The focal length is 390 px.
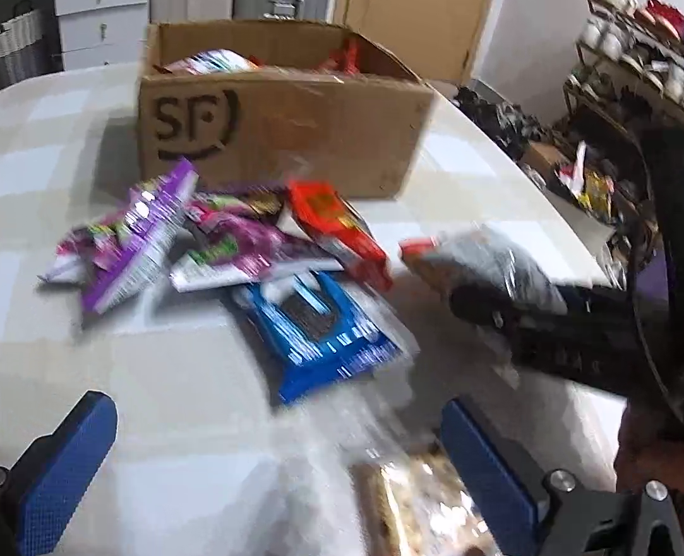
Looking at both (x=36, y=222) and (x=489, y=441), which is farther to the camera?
(x=36, y=222)

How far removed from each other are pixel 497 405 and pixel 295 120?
0.24 meters

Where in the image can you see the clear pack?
(422,519)

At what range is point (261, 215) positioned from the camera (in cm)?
24.3

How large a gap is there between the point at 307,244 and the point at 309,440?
0.12m

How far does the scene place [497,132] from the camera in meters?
1.66

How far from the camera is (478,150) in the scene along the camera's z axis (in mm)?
486

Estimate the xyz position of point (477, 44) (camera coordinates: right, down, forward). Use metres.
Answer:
(1.006, -1.596, 2.223)

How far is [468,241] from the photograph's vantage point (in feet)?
0.74

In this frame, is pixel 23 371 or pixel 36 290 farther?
pixel 36 290

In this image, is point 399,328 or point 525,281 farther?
point 399,328

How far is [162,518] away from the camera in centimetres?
14.3

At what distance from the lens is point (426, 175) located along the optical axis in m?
0.40

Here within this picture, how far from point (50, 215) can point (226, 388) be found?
0.21m

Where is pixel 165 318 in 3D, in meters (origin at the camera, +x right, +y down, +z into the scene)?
(-0.106, 0.025, 0.217)

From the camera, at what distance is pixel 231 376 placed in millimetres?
203

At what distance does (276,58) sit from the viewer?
14.63 inches

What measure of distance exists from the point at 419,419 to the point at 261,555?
0.11m
